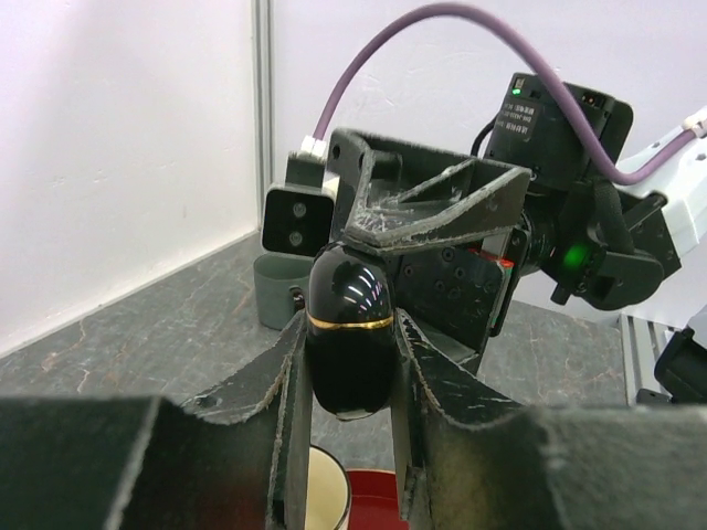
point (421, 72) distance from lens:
72 cm
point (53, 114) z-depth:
54 cm
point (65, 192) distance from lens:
58 cm
